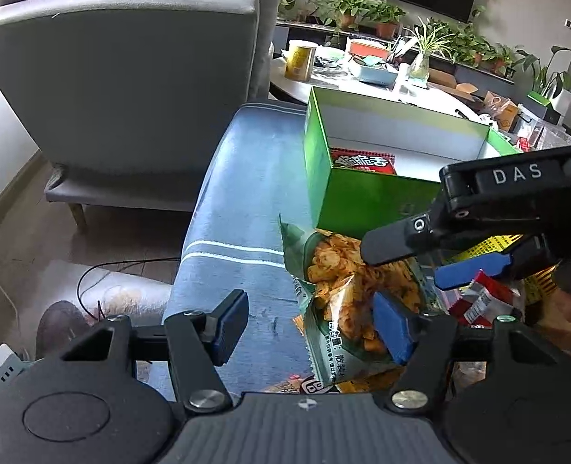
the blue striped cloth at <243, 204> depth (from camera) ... 30.8cm
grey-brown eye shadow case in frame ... no
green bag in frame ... yes
